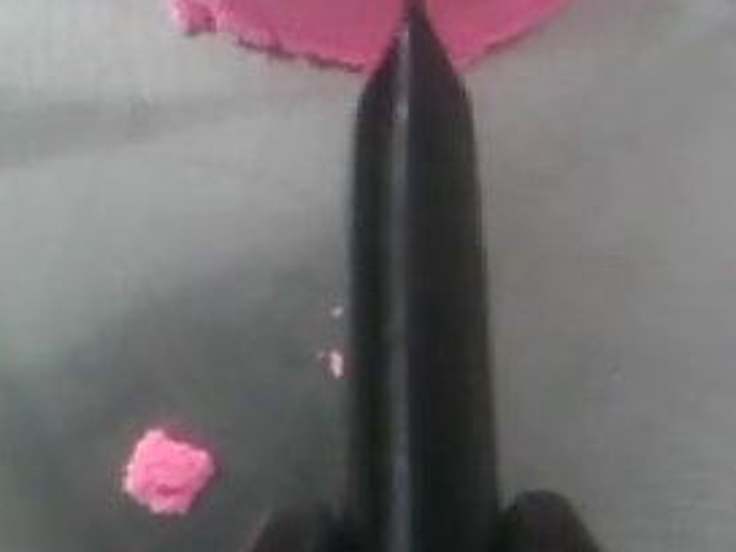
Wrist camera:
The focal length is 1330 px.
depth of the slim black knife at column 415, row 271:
113 mm.
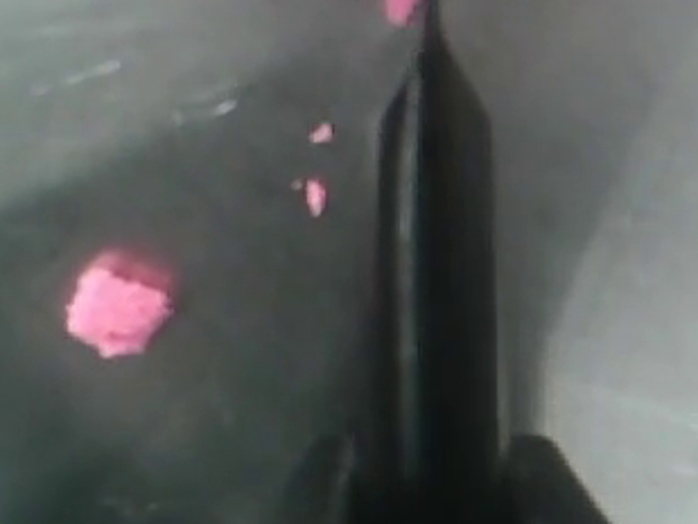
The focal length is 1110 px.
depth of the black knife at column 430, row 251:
104 mm.
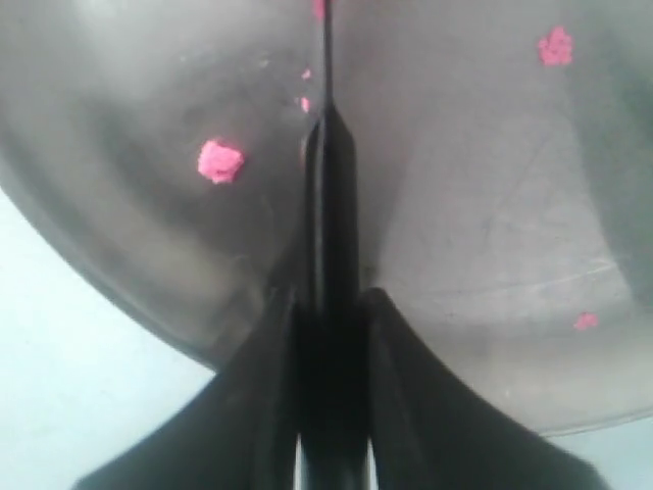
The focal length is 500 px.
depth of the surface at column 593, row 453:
151 mm.
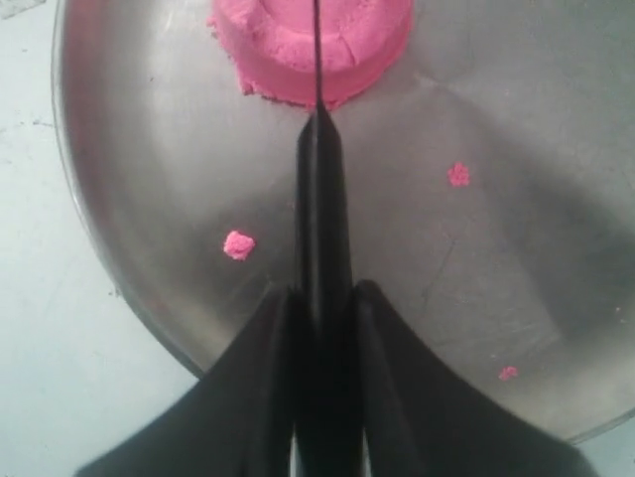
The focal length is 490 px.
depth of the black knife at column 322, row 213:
111 mm.
